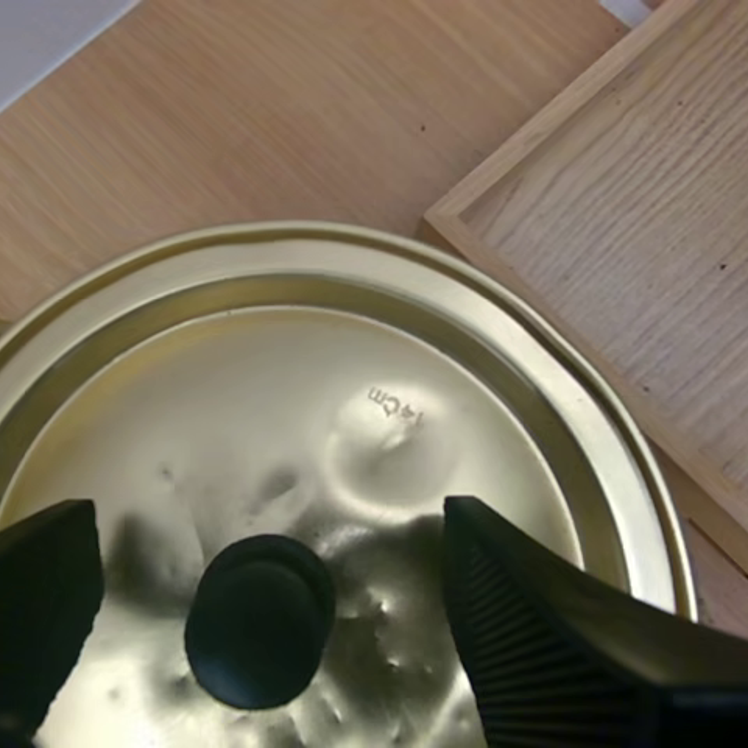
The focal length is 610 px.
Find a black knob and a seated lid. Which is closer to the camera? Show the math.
Black knob: pixel (261, 619), depth ≈ 10.0 cm
Seated lid: pixel (293, 390), depth ≈ 13.8 cm
Depths: 10.0 < 13.8
Closer: black knob
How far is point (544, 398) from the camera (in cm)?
13.4
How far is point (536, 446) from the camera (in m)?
0.13
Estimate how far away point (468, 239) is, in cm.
19.3
